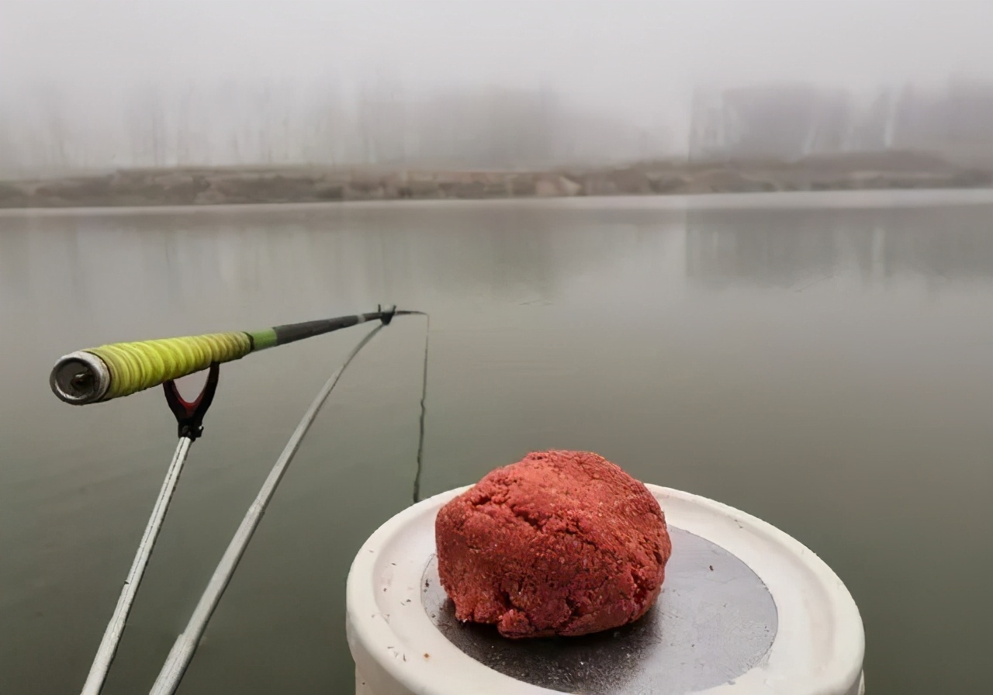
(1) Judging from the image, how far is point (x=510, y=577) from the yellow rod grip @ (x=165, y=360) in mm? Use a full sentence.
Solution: The 3D distance between point (x=510, y=577) and the yellow rod grip @ (x=165, y=360) comes to 371 mm.
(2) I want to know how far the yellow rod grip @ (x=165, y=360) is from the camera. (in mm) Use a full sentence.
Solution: The range from the camera to the yellow rod grip @ (x=165, y=360) is 680 mm.
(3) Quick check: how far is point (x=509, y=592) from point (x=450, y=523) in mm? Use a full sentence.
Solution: Between point (x=509, y=592) and point (x=450, y=523), the distance is 92 mm.
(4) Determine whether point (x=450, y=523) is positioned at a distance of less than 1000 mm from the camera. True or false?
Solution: true
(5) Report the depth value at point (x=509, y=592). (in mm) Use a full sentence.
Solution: The z-distance from the camera to point (x=509, y=592) is 778 mm.
